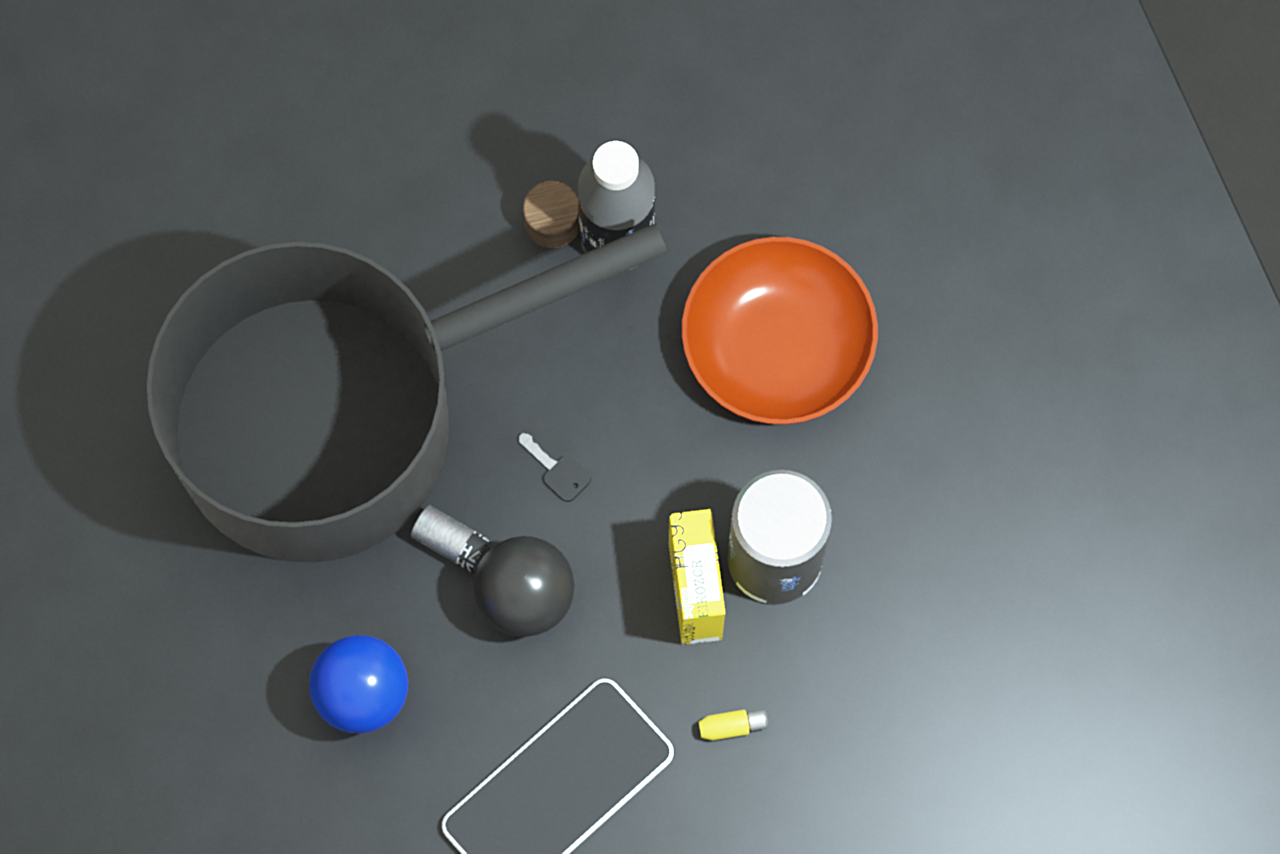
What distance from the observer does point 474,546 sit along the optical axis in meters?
2.301

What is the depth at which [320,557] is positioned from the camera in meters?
2.312

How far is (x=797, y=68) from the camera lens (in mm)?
2425

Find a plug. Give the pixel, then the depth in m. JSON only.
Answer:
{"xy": [732, 724], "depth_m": 2.277}

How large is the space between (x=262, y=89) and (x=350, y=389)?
0.239 meters

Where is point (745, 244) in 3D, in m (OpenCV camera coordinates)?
(0.074, -0.129, 2.349)

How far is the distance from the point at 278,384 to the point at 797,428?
0.368 meters

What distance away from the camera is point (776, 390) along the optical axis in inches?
92.70

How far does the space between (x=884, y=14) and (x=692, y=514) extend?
1.417 ft

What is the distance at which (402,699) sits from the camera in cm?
225.8

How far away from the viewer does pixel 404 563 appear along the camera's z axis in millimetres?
2325

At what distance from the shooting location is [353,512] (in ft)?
7.270

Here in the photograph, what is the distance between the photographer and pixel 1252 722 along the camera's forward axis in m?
2.295

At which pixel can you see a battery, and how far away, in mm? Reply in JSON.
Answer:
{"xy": [450, 538], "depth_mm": 2303}

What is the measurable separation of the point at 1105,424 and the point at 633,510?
339 mm

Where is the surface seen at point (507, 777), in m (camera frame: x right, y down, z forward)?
(-0.090, 0.239, 2.276)
